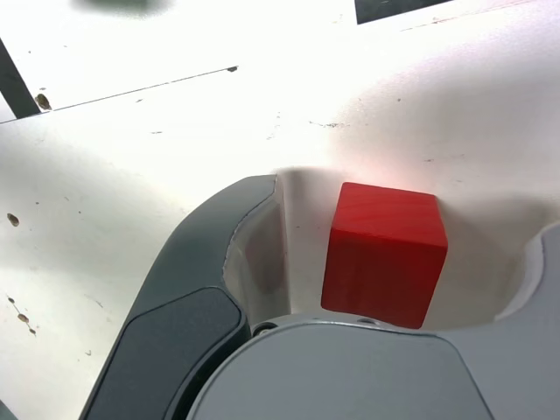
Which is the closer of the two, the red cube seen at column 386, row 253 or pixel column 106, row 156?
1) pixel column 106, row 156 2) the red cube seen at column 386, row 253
2

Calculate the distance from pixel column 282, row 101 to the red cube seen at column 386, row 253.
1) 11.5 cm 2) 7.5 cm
2

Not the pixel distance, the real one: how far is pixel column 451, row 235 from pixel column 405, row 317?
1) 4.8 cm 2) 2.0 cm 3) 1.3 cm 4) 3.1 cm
1

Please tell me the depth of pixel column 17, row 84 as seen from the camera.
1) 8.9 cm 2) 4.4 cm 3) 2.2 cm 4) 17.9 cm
4

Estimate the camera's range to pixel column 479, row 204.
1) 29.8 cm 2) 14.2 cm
2

